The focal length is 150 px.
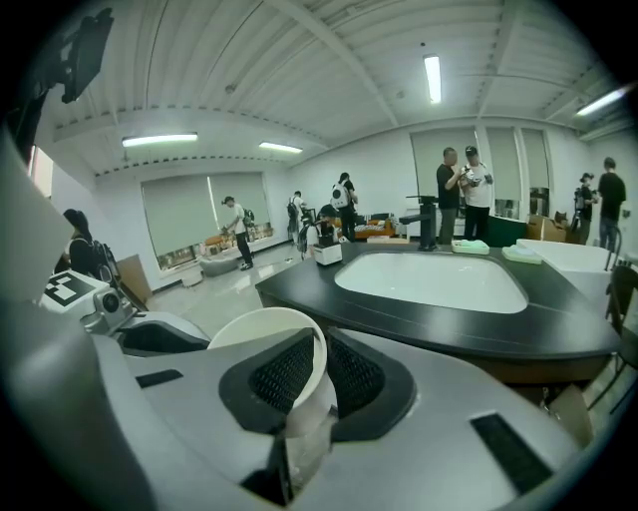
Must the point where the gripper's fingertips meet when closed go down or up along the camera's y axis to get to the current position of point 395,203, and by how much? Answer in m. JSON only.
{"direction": "up", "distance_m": 1.352}

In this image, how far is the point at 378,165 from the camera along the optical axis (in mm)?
3266

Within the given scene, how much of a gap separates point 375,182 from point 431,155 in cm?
147.4

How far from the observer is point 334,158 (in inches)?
149.91

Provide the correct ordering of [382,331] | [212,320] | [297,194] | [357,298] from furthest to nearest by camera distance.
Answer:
[297,194], [212,320], [357,298], [382,331]

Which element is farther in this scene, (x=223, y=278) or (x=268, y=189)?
(x=268, y=189)

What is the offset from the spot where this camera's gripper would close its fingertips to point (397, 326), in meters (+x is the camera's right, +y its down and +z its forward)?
(0.114, 0.046, 0.079)

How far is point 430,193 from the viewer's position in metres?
2.837

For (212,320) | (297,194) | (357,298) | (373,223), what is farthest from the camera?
(297,194)

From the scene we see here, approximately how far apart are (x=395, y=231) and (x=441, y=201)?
1.531m

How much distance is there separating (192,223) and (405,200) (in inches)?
204.15

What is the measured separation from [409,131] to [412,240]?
2.561m

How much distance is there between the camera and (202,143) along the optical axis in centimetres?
215.4

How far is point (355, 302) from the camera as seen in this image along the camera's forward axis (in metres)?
0.260

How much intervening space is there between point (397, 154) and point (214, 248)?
497.7 cm

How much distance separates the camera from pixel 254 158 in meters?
3.662

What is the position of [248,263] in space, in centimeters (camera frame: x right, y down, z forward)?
(-158.4, 17.4, 312.2)

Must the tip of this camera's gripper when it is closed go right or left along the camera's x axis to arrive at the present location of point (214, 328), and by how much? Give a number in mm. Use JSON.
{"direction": "left", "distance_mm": 1135}

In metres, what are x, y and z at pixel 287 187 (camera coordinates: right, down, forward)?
(-1.127, -2.352, 4.800)

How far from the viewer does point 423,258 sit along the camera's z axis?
41.0cm

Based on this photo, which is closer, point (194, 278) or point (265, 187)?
point (194, 278)

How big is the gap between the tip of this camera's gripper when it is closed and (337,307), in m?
0.159

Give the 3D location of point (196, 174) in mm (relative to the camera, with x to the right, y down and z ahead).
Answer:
(-3054, -2023, 2814)

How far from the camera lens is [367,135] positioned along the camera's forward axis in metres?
2.980

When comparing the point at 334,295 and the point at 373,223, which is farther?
the point at 373,223

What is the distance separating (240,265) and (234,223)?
3.277 feet

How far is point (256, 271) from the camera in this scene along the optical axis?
280.7 cm
